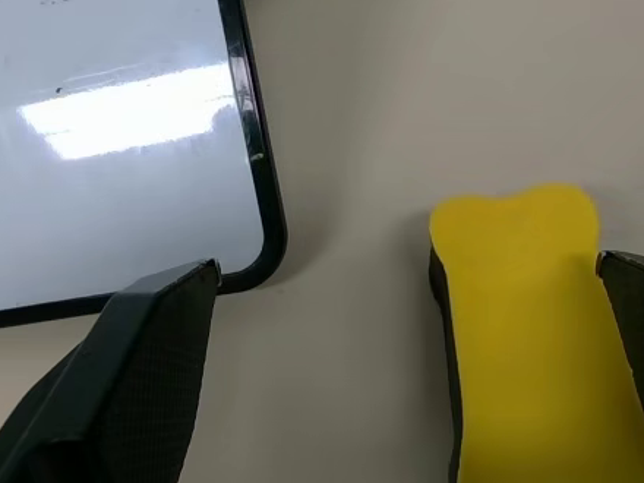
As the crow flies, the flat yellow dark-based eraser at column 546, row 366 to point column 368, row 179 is 5.8 centimetres.
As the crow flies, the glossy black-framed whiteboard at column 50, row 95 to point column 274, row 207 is 5.4 centimetres.
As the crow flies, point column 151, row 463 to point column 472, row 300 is 6.2 centimetres.
